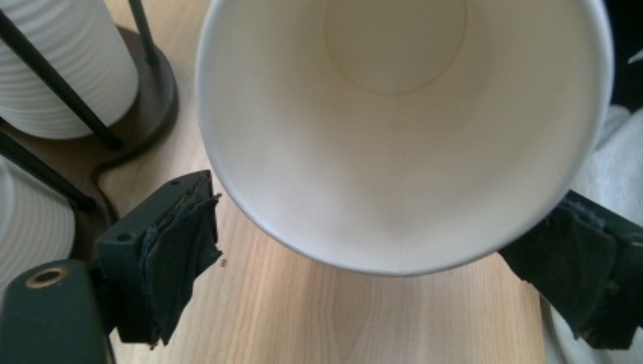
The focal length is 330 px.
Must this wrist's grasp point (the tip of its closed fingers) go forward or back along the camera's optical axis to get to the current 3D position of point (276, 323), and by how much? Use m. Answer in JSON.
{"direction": "forward", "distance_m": 0.069}

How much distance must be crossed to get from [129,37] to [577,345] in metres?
0.345

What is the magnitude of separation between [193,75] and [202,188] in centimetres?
17.3

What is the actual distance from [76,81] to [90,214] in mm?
68

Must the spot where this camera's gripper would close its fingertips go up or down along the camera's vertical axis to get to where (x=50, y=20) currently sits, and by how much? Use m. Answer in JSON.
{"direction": "up", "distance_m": 0.068}

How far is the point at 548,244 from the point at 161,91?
0.217m

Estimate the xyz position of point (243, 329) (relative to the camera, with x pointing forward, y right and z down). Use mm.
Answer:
(177, -42, 80)

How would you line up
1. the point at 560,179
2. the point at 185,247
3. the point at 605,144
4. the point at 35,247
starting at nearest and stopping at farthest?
the point at 560,179
the point at 185,247
the point at 35,247
the point at 605,144

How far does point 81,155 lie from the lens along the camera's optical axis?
18.5 cm

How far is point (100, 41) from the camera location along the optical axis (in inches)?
6.39

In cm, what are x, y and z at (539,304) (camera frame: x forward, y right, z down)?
(21.3, 14.2, 8.0)

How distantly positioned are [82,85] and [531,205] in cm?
19.4

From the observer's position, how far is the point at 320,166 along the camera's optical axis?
90 millimetres

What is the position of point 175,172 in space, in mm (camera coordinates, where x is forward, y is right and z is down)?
(202, -90, -6)

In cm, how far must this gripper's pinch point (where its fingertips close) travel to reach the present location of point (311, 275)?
9.9

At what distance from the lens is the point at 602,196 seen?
0.212 m

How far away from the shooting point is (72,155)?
7.22 inches

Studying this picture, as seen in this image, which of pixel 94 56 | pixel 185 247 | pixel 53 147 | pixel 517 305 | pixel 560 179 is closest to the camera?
pixel 560 179

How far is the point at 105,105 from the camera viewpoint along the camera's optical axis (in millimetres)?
182

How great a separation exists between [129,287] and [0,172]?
0.108 metres

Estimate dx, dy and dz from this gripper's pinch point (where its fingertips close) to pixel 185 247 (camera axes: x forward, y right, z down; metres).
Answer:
(-0.029, -0.044, 0.015)

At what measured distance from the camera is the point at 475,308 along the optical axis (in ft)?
0.668

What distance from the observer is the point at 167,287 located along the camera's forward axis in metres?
0.075

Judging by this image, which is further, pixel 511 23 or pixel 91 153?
pixel 91 153

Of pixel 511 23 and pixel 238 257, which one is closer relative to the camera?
pixel 511 23

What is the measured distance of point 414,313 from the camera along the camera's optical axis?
0.644ft

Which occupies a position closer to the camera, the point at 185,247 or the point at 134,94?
the point at 185,247
